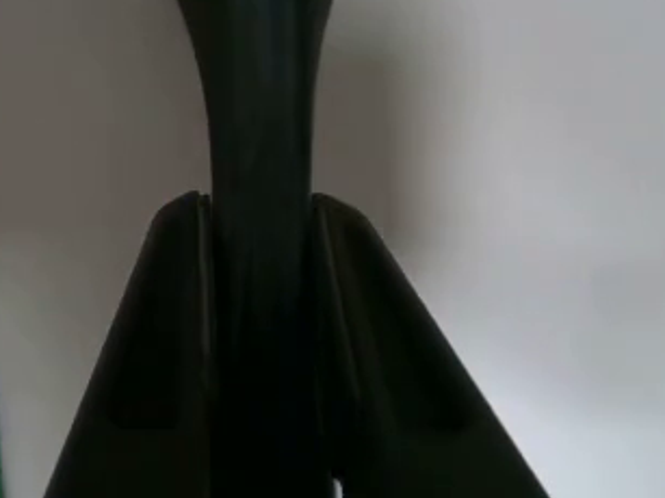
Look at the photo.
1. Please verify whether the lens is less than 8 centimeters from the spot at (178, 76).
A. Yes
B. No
B.
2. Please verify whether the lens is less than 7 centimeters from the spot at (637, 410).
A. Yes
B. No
B.
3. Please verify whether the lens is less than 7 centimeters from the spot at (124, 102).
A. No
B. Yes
A.
